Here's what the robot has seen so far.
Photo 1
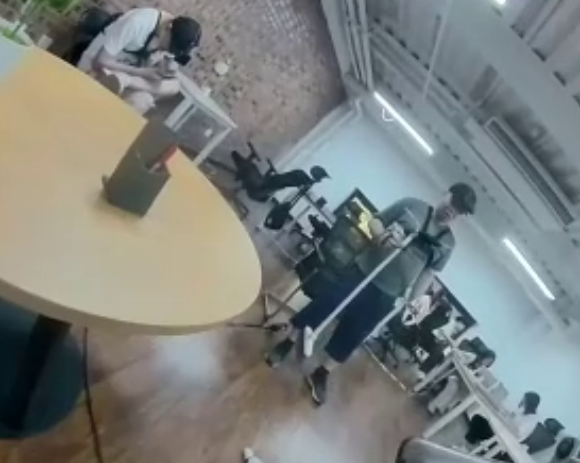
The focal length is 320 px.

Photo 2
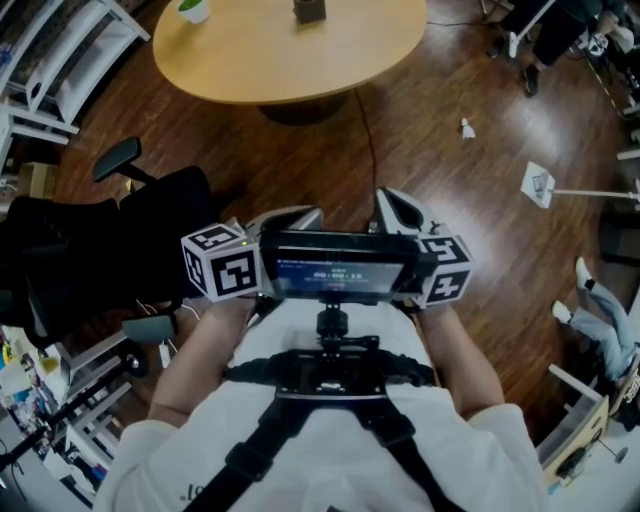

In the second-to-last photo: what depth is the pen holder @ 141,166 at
0.61m
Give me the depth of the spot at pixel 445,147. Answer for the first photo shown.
4.30m
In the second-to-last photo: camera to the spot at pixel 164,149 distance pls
0.67m
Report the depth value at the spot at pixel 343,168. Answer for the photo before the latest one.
4.98m
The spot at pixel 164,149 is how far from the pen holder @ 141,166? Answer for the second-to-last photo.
0.07m
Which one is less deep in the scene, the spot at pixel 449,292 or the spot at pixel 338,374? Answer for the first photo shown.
The spot at pixel 338,374
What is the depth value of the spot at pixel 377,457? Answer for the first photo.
1.74m
